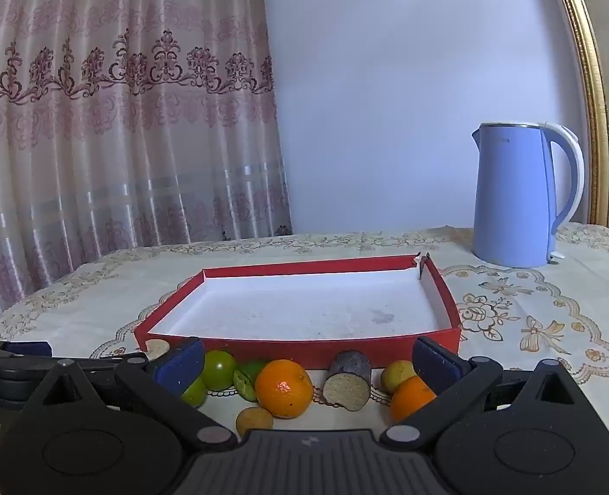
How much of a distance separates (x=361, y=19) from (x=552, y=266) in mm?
1113

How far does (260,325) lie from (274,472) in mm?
316

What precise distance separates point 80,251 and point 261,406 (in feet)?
3.008

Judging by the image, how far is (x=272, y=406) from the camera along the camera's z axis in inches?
8.08

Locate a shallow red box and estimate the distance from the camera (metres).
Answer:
(312, 349), 0.256 metres

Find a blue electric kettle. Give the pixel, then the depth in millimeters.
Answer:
[523, 195], 408 millimeters

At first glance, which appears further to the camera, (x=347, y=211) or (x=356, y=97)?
(x=347, y=211)

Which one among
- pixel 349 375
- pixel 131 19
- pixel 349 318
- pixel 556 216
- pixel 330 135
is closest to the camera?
pixel 349 375

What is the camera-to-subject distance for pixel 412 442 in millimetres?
52

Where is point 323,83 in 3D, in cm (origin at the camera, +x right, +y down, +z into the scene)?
(7.4, -67.0, 120.1)

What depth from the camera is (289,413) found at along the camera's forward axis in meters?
0.206

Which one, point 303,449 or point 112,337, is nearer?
point 303,449

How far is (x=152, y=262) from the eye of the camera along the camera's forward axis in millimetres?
655

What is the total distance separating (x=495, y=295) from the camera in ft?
1.171

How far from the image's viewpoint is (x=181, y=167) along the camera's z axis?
3.481 feet

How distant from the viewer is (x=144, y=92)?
95.9cm

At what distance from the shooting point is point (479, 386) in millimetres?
69

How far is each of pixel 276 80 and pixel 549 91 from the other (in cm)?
111.3

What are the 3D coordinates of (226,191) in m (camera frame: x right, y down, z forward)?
(-0.318, -0.231, 1.278)
